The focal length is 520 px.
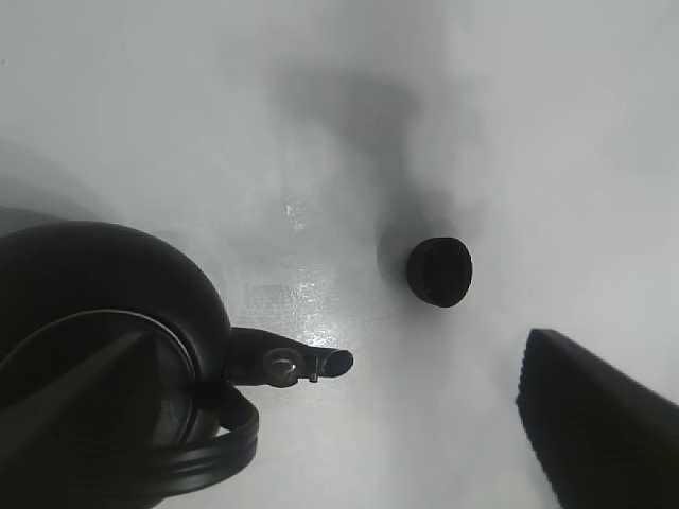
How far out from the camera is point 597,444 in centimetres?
9.1

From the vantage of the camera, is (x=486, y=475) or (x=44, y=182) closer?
(x=44, y=182)

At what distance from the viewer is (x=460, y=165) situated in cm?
42.3

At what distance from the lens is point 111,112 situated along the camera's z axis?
283mm

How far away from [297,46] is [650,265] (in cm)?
44.7

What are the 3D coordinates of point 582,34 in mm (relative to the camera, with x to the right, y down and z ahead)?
(233, -187, 502)

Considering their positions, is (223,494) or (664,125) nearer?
(223,494)

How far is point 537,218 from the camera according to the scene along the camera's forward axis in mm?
469

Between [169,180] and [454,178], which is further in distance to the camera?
[454,178]

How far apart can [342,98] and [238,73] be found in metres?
0.076

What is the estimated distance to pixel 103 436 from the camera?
0.095 m

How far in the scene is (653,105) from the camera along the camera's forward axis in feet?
1.835

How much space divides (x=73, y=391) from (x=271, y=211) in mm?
248

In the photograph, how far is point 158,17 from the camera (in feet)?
0.968

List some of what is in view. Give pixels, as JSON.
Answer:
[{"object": "teapot", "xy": [107, 350]}, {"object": "teacup", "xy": [441, 270]}]

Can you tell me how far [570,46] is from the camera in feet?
1.615

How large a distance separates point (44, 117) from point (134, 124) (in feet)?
0.141

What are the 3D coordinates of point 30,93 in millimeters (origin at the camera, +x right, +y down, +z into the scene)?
(-152, -68, 262)
